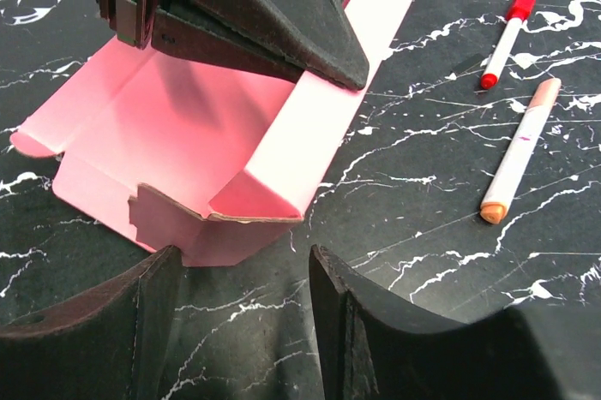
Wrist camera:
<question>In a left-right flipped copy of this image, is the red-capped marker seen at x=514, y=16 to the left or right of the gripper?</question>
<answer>left</answer>
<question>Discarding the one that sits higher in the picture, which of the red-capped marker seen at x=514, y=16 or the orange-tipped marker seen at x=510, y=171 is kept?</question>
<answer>the orange-tipped marker</answer>
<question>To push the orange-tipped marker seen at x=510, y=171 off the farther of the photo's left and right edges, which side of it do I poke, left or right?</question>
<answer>right</answer>
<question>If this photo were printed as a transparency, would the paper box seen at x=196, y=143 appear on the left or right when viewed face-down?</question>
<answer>right</answer>
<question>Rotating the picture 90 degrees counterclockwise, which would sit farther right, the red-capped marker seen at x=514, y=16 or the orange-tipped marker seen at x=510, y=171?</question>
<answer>the orange-tipped marker</answer>
